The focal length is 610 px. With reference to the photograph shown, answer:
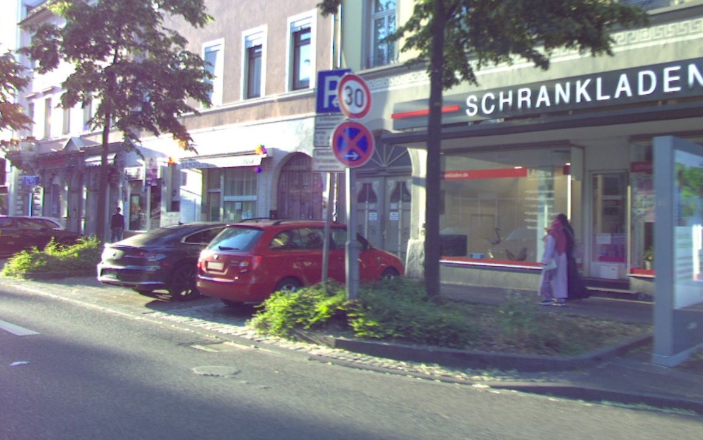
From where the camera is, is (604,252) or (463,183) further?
(463,183)

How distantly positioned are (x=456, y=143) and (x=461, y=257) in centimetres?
340

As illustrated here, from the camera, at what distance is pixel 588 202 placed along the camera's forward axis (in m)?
12.7

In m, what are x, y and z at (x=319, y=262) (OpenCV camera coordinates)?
(-0.52, 0.69, 10.29)

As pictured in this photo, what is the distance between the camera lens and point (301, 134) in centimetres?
1836

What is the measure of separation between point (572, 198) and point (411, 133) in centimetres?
449

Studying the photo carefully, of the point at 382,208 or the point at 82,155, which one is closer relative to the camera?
the point at 382,208

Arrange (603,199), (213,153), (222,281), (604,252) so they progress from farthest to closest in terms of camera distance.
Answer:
(213,153) → (603,199) → (604,252) → (222,281)

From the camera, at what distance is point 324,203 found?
58.0 feet

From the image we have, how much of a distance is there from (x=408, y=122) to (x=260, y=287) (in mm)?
5702

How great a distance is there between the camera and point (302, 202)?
18.8 meters

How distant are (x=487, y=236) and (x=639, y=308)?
6.41m

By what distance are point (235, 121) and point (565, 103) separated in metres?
12.7

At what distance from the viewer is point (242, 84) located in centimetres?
2062

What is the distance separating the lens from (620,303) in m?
10.9

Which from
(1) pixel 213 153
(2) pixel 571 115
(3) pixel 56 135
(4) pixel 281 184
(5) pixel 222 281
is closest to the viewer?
(5) pixel 222 281

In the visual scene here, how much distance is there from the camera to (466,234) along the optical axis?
15929 mm

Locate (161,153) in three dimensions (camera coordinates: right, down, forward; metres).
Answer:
(-7.40, -2.57, 24.31)

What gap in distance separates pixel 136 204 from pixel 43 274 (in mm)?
11629

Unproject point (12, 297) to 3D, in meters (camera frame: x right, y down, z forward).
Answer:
(-6.39, 1.42, 12.00)

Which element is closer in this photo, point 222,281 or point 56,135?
point 222,281

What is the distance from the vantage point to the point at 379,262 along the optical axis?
11.4 metres

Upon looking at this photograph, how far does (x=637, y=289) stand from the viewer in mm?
11391
